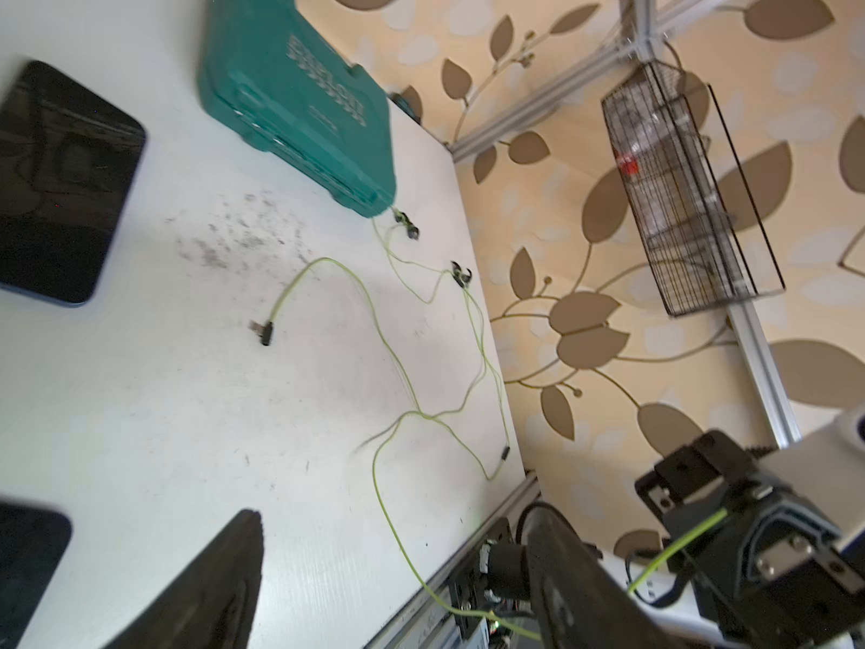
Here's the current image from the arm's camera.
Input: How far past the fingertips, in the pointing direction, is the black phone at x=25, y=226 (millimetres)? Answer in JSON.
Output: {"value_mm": 152}
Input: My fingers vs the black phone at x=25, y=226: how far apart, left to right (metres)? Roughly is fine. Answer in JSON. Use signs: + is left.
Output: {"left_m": 0.22}
